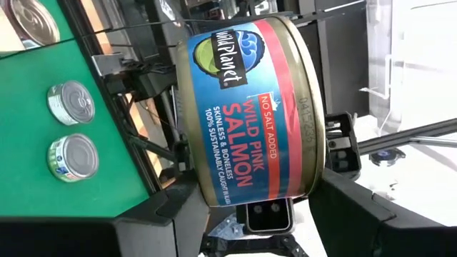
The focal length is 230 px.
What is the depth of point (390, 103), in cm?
270.0
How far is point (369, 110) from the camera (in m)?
3.085
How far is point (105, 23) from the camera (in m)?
0.678
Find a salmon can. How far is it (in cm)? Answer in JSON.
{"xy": [253, 108], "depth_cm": 7.5}
